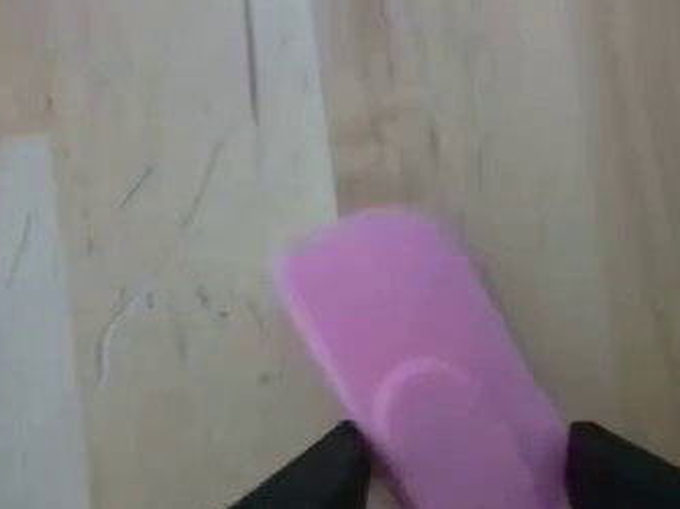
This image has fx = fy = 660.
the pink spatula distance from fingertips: 0.7 inches
